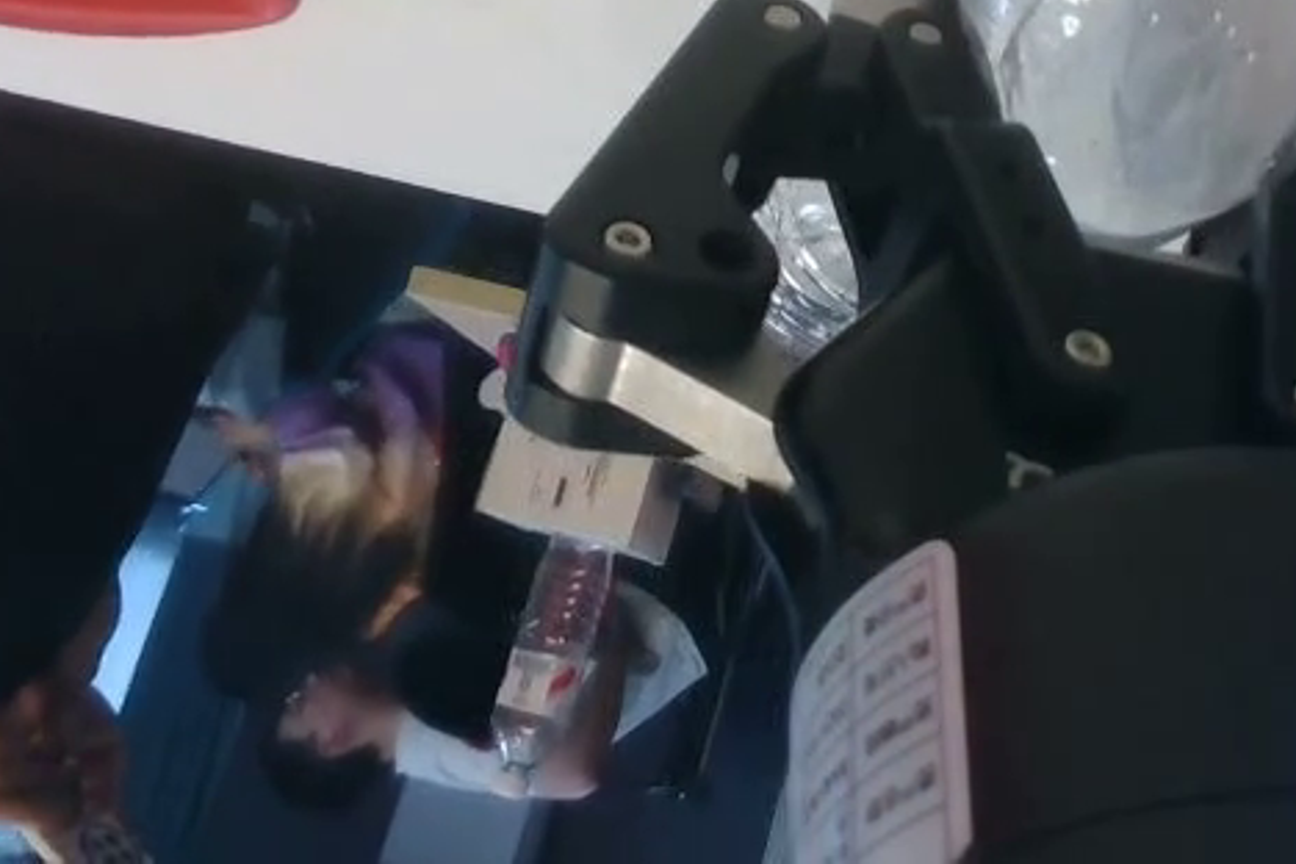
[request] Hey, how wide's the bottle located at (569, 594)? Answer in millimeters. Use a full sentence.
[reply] From the image, the width of the bottle located at (569, 594) is estimated at 69 mm.
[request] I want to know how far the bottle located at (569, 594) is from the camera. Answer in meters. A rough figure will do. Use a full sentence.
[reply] The camera is separated from the bottle located at (569, 594) by 1.52 m.
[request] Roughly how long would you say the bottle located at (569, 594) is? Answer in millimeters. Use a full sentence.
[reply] At full length, the bottle located at (569, 594) measures close to 201 mm.
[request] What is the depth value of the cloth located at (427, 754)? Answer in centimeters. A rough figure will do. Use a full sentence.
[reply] Looking through the camera, the cloth located at (427, 754) is about 285 cm away.
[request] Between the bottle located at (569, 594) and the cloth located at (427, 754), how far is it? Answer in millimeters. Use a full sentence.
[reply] A string stretched from the cloth located at (427, 754) to the bottle located at (569, 594) would measure 1507 mm.
